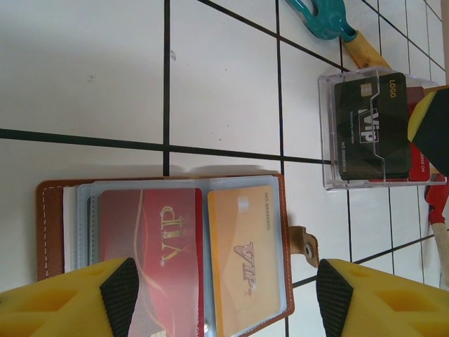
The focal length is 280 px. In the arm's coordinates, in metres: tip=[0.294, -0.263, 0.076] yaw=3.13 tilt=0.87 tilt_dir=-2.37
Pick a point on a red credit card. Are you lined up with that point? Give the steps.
Red credit card: at (151, 226)
Going straight down, the gripper lands at: (154, 249)
Gap right in the image ≈ -0.002 m
Gap up in the image ≈ 0.011 m
Image right, in the arm's axes = (cos(yaw), sin(yaw)) = (cos(3.13), sin(3.13)) = (-1.000, 0.012)
Image up, in the arm's axes = (-sin(yaw), cos(yaw)) = (-0.012, -1.000)
Move = gap right × image right + gap up × image up = -0.002 × (-1.000, 0.012) + 0.011 × (-0.012, -1.000) = (0.002, -0.011) m
New position = tip + move = (0.294, -0.263) + (0.002, -0.011) = (0.296, -0.274) m
Distance to move = √(0.002² + (-0.011)²) = 0.011 m
Lined up (within 0.02 m)? 0.011 < 0.02, so yes
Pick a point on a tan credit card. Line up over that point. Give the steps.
Tan credit card: at (245, 265)
Going straight down, the gripper lands at: (154, 249)
Gap right in the image ≈ 0.061 m
Gap up in the image ≈ -0.016 m
Image right, in the arm's axes = (cos(yaw), sin(yaw)) = (cos(3.13), sin(3.13)) = (-1.000, 0.012)
Image up, in the arm's axes = (-sin(yaw), cos(yaw)) = (-0.012, -1.000)
Move = gap right × image right + gap up × image up = 0.061 × (-1.000, 0.012) + (-0.016) × (-0.012, -1.000) = (-0.061, 0.017) m
New position = tip + move = (0.294, -0.263) + (-0.061, 0.017) = (0.233, -0.246) m
Distance to move = √((-0.061)² + 0.017²) = 0.063 m
Already lined up (within 0.02 m)? 0.063 ≥ 0.02, so no
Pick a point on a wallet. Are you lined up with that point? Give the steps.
Wallet: at (247, 305)
Going straight down, the gripper lands at: (154, 249)
Gap right in the image ≈ 0.062 m
Gap up in the image ≈ -0.040 m
Image right, in the arm's axes = (cos(yaw), sin(yaw)) = (cos(3.13), sin(3.13)) = (-1.000, 0.012)
Image up, in the arm's axes = (-sin(yaw), cos(yaw)) = (-0.012, -1.000)
Move = gap right × image right + gap up × image up = 0.062 × (-1.000, 0.012) + (-0.040) × (-0.012, -1.000) = (-0.062, 0.041) m
New position = tip + move = (0.294, -0.263) + (-0.062, 0.041) = (0.232, -0.222) m
Distance to move = √((-0.062)² + 0.041²) = 0.074 m
Lined up (within 0.02 m)? 0.074 ≥ 0.02, so no
